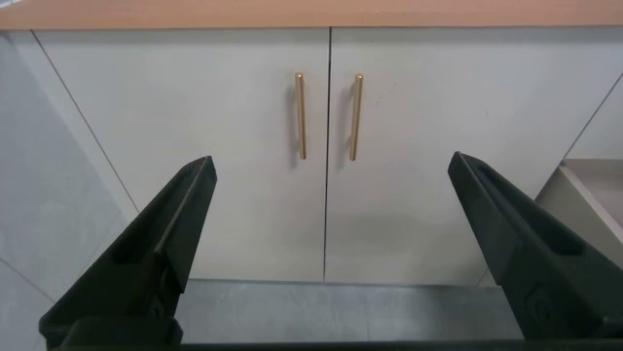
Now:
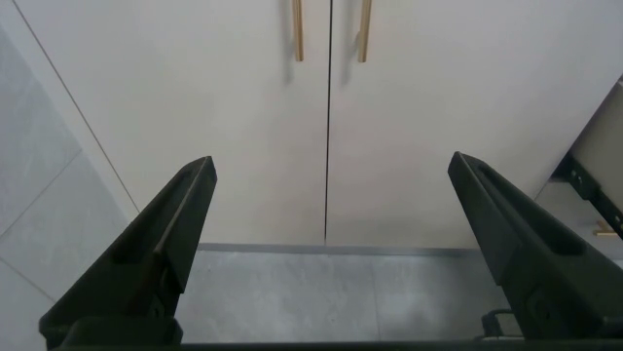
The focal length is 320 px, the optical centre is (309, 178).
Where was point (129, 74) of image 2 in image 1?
[165, 160]
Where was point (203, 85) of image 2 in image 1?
[225, 168]
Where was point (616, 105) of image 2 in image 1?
[562, 180]
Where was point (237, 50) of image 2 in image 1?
[252, 146]
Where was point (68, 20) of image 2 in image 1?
[119, 125]
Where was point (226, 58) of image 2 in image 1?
[244, 151]
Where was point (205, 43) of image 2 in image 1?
[228, 141]
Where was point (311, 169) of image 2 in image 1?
[311, 226]
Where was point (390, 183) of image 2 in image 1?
[379, 236]
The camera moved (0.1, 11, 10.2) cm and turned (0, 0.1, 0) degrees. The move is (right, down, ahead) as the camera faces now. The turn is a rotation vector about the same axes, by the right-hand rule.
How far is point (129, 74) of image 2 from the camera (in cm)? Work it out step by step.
Same point in image 1: (165, 160)
Lens distortion: small
With the camera's turn undone = (165, 160) rotated by (0, -0.1, 0) degrees = (164, 160)
Disparity in y = 160 − 74 = 86 px
Pixels from centre = 160 − 178 = -18 px
Depth = (focal length × move down − pixels from centre × move ahead) ÷ disparity = (320 × 11 − (-18) × 10.2) ÷ 86 = (3520 − (-183.6)) ÷ 86 = 3703.6 ÷ 86 = 43.1 cm
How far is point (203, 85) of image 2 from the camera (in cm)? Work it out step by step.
Same point in image 1: (225, 168)
Lens distortion: small
With the camera's turn undone = (225, 168) rotated by (0, -0.1, 0) degrees = (224, 168)
Disparity in y = 168 − 85 = 83 px
Pixels from centre = 168 − 178 = -10 px
Depth = (focal length × move down − pixels from centre × move ahead) ÷ disparity = (320 × 11 − (-10) × 10.2) ÷ 83 = (3520 − (-102)) ÷ 83 = 3622 ÷ 83 = 43.6 cm
